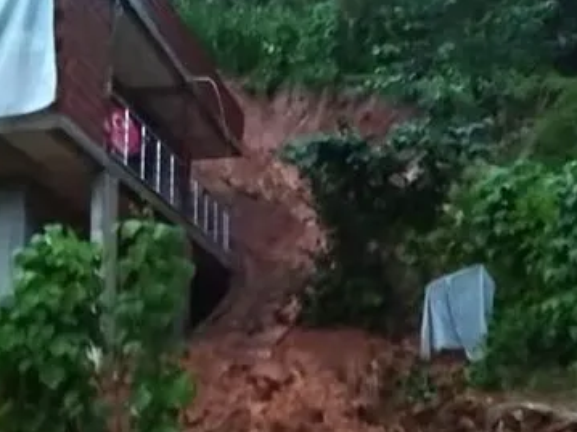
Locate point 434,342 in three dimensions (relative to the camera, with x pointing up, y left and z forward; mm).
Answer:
(-1100, -1268, 10612)

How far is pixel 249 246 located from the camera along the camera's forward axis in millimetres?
16523

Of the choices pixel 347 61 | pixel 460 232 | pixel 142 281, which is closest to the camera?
pixel 142 281

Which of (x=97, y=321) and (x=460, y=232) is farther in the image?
(x=460, y=232)

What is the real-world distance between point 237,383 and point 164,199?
118 inches

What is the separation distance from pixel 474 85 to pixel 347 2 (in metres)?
5.79

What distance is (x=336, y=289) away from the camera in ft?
40.5

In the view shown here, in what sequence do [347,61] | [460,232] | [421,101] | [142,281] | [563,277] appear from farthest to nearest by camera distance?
1. [347,61]
2. [421,101]
3. [460,232]
4. [563,277]
5. [142,281]

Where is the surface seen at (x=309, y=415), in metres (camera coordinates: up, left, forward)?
(-1.60, -0.17, 9.82)

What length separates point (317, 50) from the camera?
2061 centimetres

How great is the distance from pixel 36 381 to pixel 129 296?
76 centimetres

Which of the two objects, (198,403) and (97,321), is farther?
(198,403)

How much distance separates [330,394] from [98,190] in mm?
2739

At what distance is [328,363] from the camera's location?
1112 centimetres

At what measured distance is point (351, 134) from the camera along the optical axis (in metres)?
12.5

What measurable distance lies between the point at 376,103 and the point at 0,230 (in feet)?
28.7

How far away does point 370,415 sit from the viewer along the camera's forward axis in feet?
33.3

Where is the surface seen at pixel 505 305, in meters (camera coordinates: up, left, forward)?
(-0.72, -1.74, 9.86)

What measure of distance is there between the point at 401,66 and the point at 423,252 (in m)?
5.85

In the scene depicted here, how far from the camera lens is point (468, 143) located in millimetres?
13002

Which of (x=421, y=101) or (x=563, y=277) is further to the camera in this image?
(x=421, y=101)

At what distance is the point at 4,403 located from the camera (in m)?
7.36

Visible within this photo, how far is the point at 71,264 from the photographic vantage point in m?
7.43
